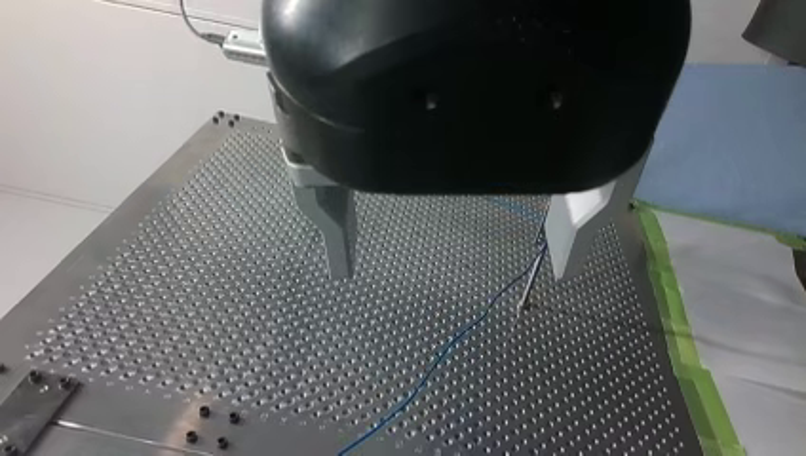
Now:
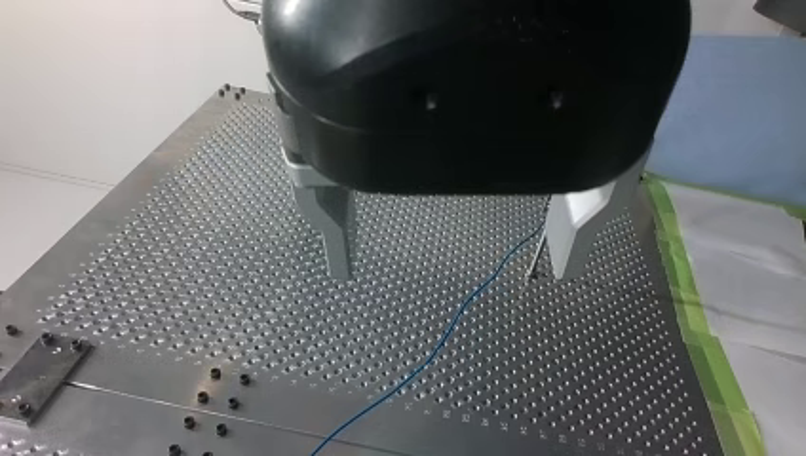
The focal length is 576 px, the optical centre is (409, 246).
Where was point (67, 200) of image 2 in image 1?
[60, 222]
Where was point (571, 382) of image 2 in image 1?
[562, 418]
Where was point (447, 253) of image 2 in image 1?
[439, 284]
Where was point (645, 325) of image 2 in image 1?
[636, 358]
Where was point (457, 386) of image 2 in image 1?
[448, 423]
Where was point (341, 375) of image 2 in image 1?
[331, 412]
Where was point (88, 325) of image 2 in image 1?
[76, 362]
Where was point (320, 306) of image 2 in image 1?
[311, 340]
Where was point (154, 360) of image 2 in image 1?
[143, 397]
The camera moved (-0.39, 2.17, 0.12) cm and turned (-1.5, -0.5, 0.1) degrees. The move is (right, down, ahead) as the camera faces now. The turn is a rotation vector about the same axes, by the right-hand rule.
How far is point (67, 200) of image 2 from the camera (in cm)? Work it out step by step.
Match in image 1: (60, 222)
Lens distortion: small
Corrected for the turn = (60, 222) rotated by (1.5, 0.5, -0.1) degrees = (66, 208)
Shift in y = 208 − 200 = 8 px, too small to triangulate
Depth ≈ 184.4 cm
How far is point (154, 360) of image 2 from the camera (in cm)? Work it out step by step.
Match in image 1: (143, 397)
Lens distortion: small
Corrected for the turn = (143, 397) rotated by (1.5, 0.5, -0.1) degrees = (151, 381)
Shift in y = 381 − 360 = 21 px
Pixels from centre = 381 − 246 = 135 px
Depth = (focal length × move down − pixels from centre × move ahead) ÷ shift = (576 × 2.17 − 135 × 0.12) ÷ 21 = (1249.92 − 16.2) ÷ 21 = 1233.72 ÷ 21 = 58.7 cm
